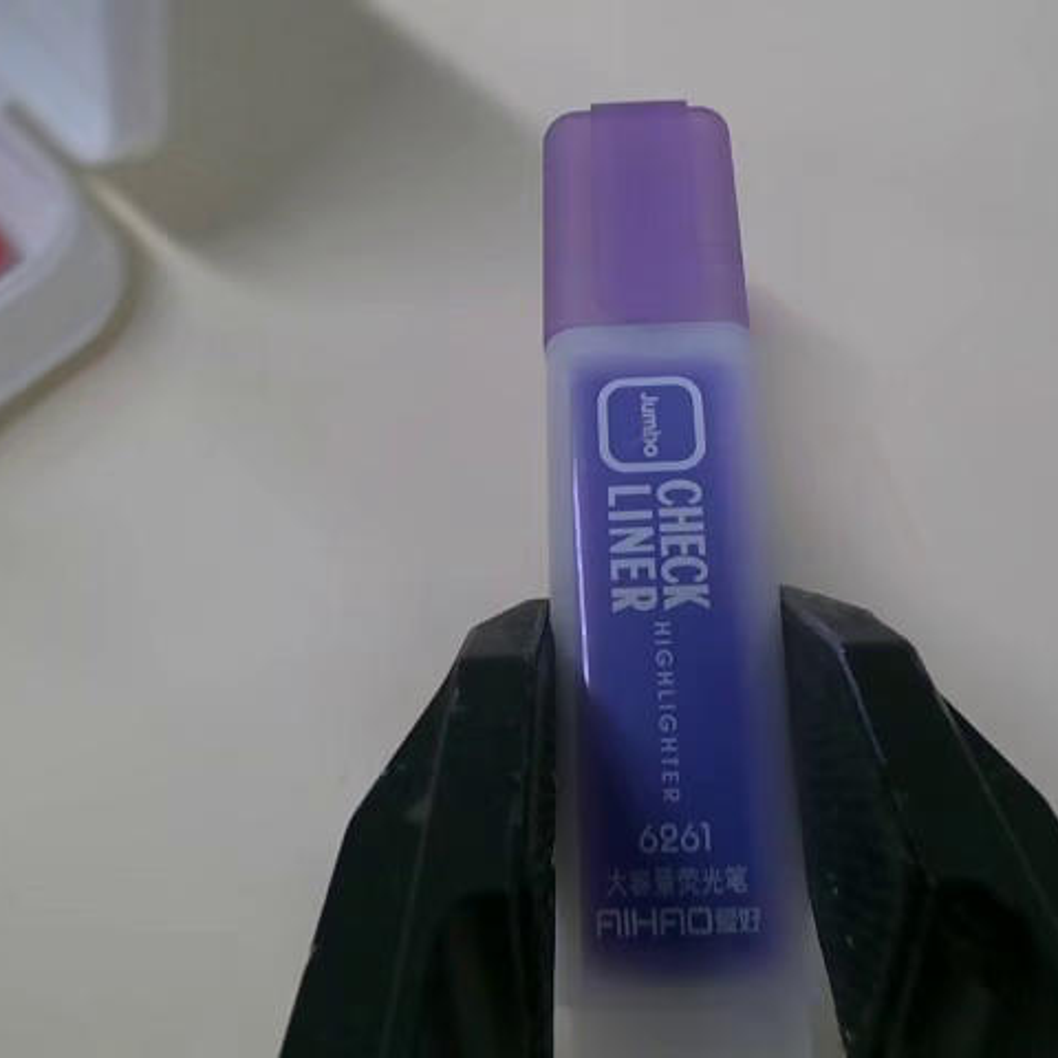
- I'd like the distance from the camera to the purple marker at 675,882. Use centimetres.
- 7.9 centimetres
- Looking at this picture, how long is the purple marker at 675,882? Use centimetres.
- 9.7 centimetres
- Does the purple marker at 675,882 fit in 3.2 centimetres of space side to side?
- yes
